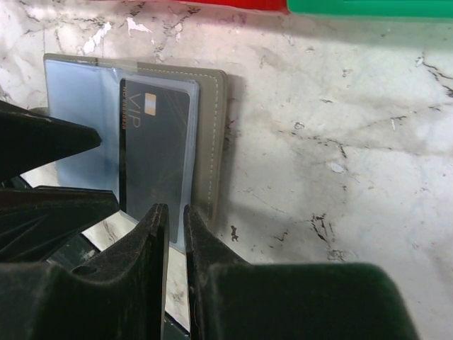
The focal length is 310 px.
To reach the black VIP card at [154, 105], the hand has to go left.
The black VIP card sits 0.168 m from the camera.
